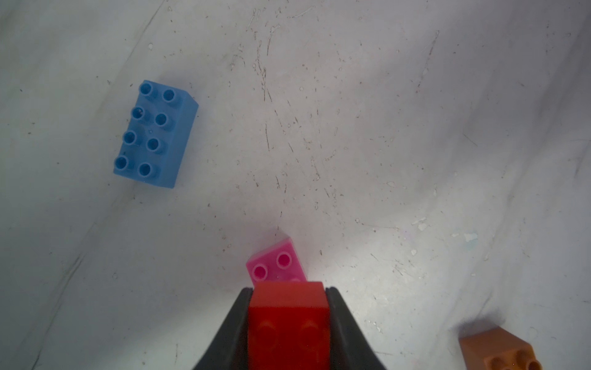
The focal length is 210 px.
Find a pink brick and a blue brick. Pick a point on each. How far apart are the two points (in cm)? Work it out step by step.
Pink brick: pixel (274, 265), depth ≈ 13.3 cm
Blue brick: pixel (148, 159), depth ≈ 13.7 cm
Offset in the image plane ≈ 10.4 cm
Depth offset = 13.7 - 13.3 = 0.4 cm
Distance = √(offset in the image plane² + depth offset²) = √(10.4² + 0.4²) = 10.4 cm
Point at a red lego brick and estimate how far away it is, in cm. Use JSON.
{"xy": [288, 309], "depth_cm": 8.1}
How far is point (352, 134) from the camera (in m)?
0.157
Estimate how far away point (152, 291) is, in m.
0.146
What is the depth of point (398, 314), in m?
0.144
